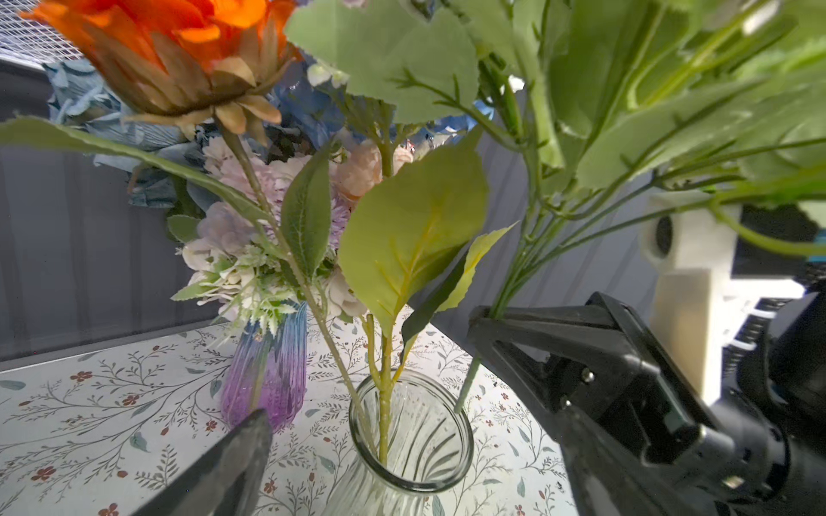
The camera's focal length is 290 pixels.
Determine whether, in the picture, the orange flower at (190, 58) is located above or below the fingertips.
The orange flower at (190, 58) appears above the fingertips in the picture.
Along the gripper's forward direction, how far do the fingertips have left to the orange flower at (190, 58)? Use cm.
5.5 cm more.
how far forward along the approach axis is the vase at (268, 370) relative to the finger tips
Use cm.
Estimated 20.8 cm.
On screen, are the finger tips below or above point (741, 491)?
The finger tips appear above point (741, 491) in the photo.
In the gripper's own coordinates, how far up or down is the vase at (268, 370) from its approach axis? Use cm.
Shift 19.3 cm down.
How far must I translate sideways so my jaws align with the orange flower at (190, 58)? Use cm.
Around 7.4 cm to the left.
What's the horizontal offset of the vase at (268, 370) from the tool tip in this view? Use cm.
18.0 cm to the left, roughly.
